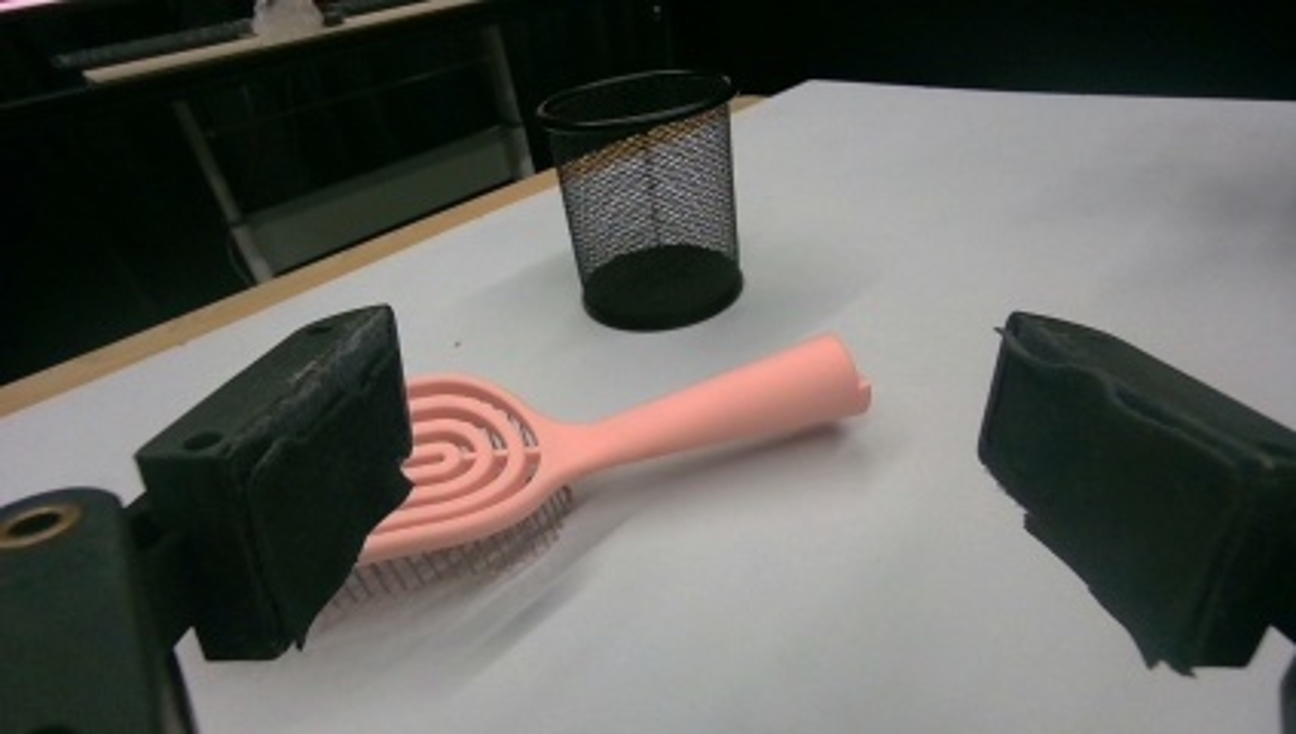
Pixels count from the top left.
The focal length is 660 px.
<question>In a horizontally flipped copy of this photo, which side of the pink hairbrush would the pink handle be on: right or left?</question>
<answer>left</answer>
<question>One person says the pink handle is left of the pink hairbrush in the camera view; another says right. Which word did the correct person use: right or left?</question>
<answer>right</answer>
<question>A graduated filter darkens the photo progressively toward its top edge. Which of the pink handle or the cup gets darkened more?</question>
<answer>the cup</answer>
